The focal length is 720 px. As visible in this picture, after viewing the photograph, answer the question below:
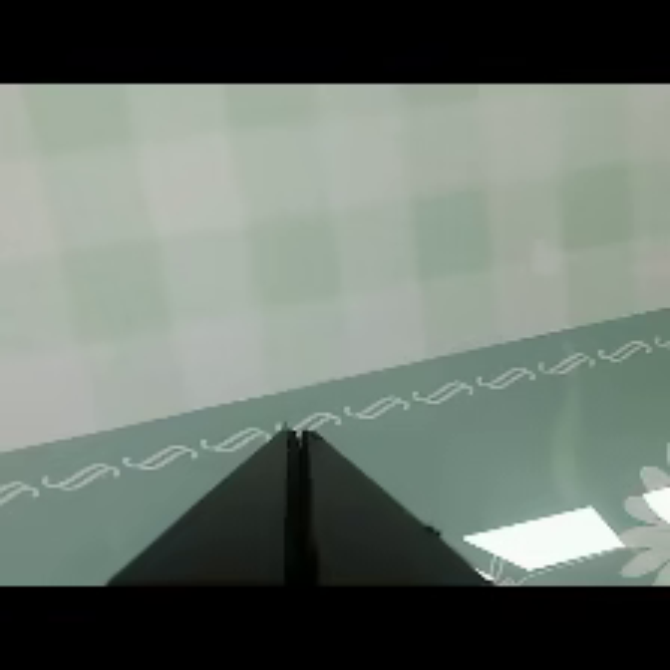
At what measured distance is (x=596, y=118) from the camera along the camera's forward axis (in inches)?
13.82

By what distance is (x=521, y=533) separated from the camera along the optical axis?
38.8 centimetres

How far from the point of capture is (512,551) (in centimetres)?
38.8

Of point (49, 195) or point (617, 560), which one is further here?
point (617, 560)

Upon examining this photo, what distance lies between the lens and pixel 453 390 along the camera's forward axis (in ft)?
1.189

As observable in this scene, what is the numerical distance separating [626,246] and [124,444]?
0.271m

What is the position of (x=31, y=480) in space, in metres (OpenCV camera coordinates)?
(-0.123, 0.059, 0.315)

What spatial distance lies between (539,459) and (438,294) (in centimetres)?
10.9

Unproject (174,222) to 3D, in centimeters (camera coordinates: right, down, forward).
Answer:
(-5.9, -5.3, 30.9)

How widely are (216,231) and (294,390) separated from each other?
3.25 inches

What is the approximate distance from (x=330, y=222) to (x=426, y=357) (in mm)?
83

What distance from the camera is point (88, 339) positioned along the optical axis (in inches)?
12.19

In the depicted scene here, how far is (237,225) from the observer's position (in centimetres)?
31.7

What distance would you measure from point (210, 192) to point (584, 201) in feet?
0.616

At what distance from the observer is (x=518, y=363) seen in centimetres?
37.0

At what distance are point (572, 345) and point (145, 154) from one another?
0.767 ft

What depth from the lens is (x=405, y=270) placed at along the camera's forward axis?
34.3cm

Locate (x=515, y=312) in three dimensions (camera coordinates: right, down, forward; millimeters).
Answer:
(103, -17, 364)

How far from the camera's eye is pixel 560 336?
1.225 ft
